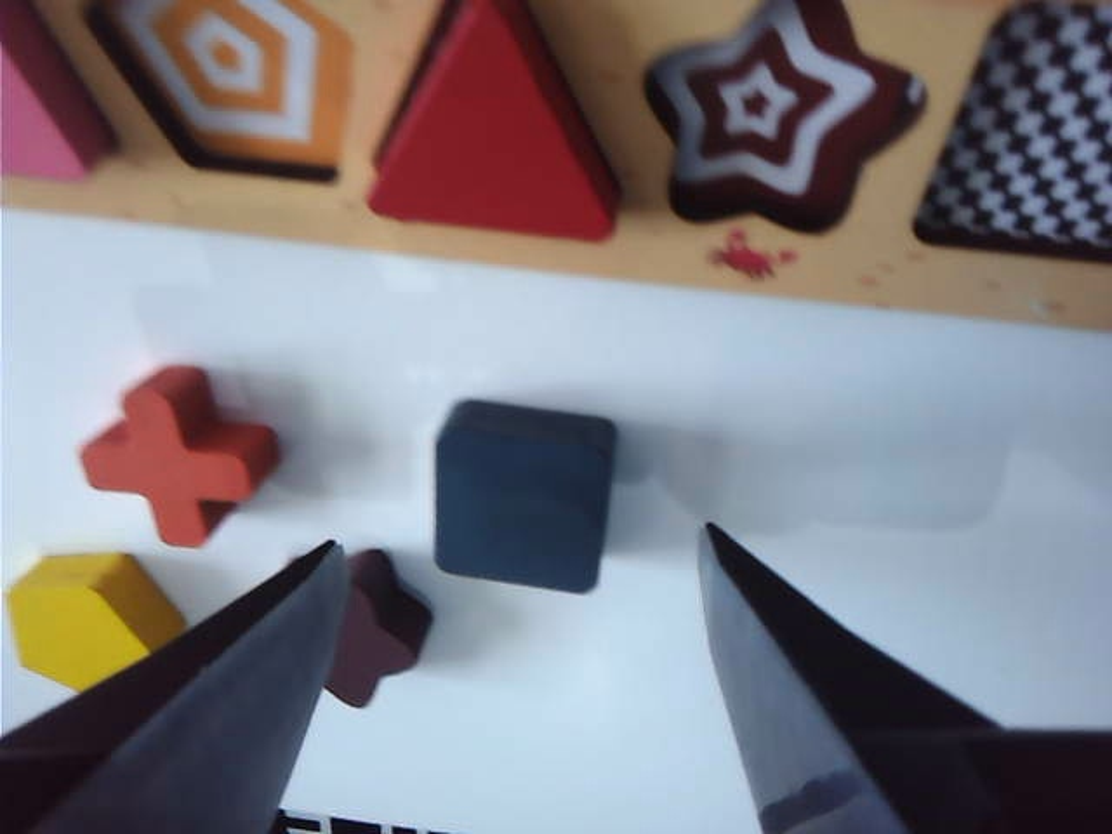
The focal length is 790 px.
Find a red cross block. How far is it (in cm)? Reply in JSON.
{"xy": [176, 452], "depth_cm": 15.1}
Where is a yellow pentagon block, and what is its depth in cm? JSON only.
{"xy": [87, 612], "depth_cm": 17.4}
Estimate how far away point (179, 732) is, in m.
0.072
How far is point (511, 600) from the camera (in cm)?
17.4
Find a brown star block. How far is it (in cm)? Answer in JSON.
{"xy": [374, 622], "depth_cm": 16.4}
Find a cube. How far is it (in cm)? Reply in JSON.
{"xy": [523, 496], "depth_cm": 14.5}
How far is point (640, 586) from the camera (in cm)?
16.8
